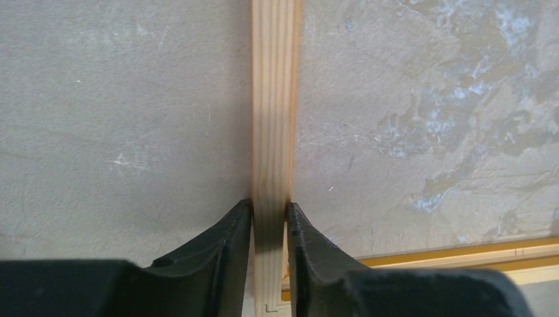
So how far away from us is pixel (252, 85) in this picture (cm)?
Maybe 12.2 cm.
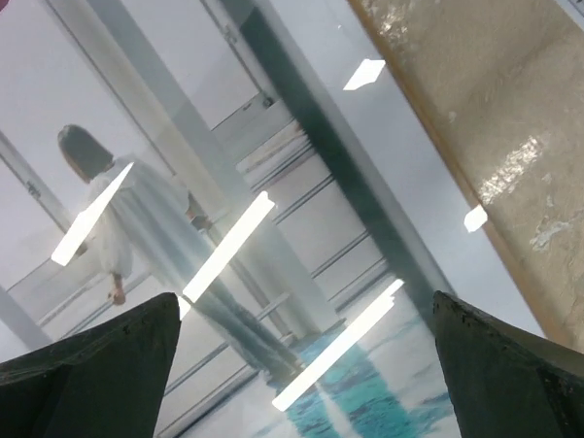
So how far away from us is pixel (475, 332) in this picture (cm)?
Maybe 10.6 cm.
